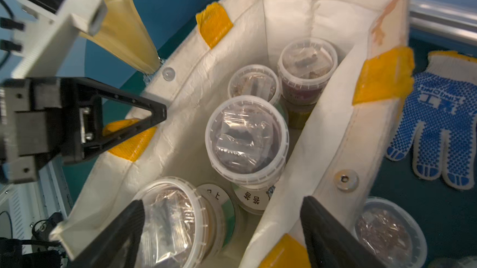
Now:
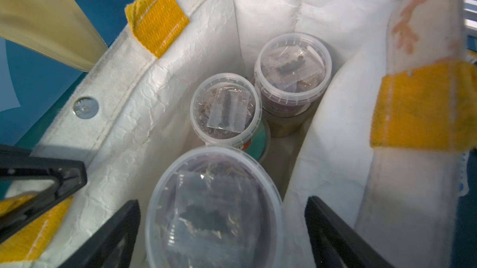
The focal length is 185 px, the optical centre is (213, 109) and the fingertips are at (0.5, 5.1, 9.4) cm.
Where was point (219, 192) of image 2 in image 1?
[249, 122]
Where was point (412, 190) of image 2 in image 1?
[371, 125]
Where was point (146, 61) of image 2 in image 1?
[204, 50]
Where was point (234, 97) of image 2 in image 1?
[260, 82]
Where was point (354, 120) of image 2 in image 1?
[344, 92]
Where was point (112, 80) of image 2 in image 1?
[184, 60]
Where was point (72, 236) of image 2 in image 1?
[151, 156]
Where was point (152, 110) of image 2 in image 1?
[203, 84]
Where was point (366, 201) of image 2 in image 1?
[343, 143]
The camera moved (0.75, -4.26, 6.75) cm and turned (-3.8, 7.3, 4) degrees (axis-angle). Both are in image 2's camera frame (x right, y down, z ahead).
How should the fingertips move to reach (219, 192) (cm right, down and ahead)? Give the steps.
Same point in image 1: (249, 122)
Lens distortion: small
Without the rotation = (249, 122) rotated by (3.8, -7.3, -4) degrees = (225, 108)
Disparity in y = 108 - 192 = -84 px
Pixels from centre = 108 - 109 = -1 px
Depth = (focal length * move down - pixels from centre * move ahead) / disparity = (185 * (-4.26) - (-1) * 6.75) / (-84) = (-788.1 - (-6.75)) / (-84) = -781.35 / (-84) = 9.3 cm
Right of the camera: about 0.3 cm
Down from the camera: about 3.9 cm
From the fingertips = (right, down, depth) - fingertips = (0.3, 3.9, 9.3) - (0.5, 5.1, 9.4) = (-0.2, -1.2, -0.1) cm
Would closing now pinch that exact spot? maybe
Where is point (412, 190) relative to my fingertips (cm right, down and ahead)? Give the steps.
Same point in image 1: (371, 125)
Lens distortion: small
Without the rotation = (371, 125) rotated by (3.8, -7.3, -4) degrees = (334, 103)
Disparity in y = 103 - 190 = -87 px
Pixels from centre = 103 - 109 = -6 px
Depth = (focal length * move down - pixels from centre * move ahead) / disparity = (185 * (-4.26) - (-6) * 6.75) / (-87) = (-788.1 - (-40.5)) / (-87) = -747.6 / (-87) = 8.6 cm
Right of the camera: about 9.3 cm
Down from the camera: about 3.5 cm
From the fingertips = (right, down, depth) - fingertips = (9.3, 3.5, 8.6) - (0.5, 5.1, 9.4) = (8.8, -1.6, -0.8) cm
Would closing now pinch that exact spot? no
